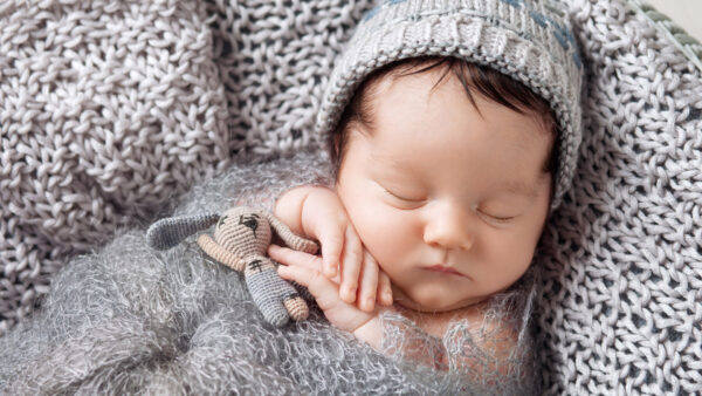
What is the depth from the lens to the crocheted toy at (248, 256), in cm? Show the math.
Opposite edges: (161, 219), (309, 315)
Real size across the view ≈ 8.2 cm
Apparent size = √((309 - 161)² + (315 - 219)²) = 176 px
Focal length ≈ 1110 px
Depth = focal length × real size / apparent size = 1110 × 8.2 / 176 = 51.7 cm
